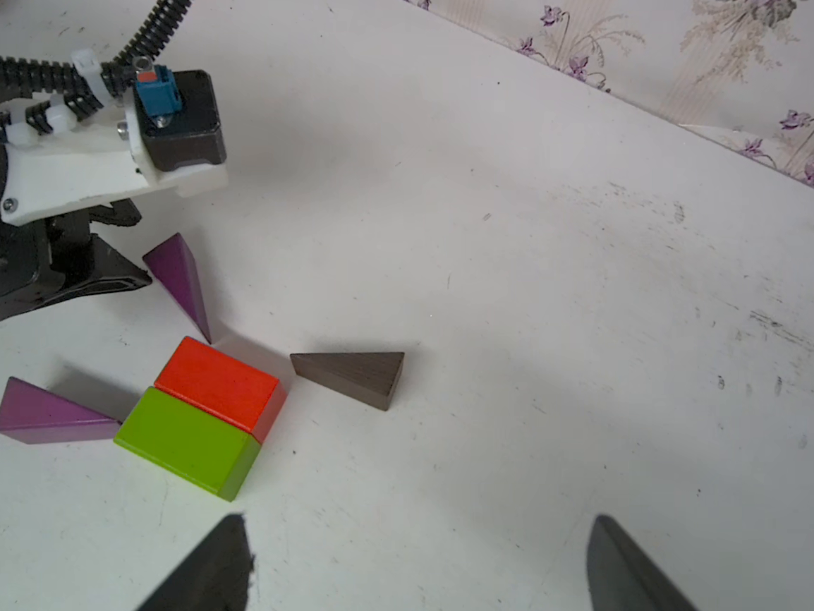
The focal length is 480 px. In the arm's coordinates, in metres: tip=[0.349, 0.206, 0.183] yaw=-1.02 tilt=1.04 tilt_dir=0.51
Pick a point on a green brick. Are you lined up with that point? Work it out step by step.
Green brick: pixel (175, 435)
Going straight down, the gripper lands at: (383, 580)
Error right in the picture ≈ -0.109 m
Error up in the picture ≈ 0.056 m
Picture right, in the arm's axes = (cos(yaw), sin(yaw)) = (cos(-1.02), sin(-1.02)) = (0.523, -0.852)
Picture up, in the arm's axes = (-sin(yaw), cos(yaw)) = (0.852, 0.523)
Move = error right * picture right + error up * picture up = -0.109 * (0.523, -0.852) + 0.056 * (0.852, 0.523) = (-0.009, 0.122) m
Target = tip + move = (0.349, 0.206) + (-0.009, 0.122) = (0.340, 0.328) m
Length of the move = sqrt((-0.009)^2 + 0.122^2) = 0.122 m
Lined up (within 0.02 m)? 0.122 >= 0.02, so no
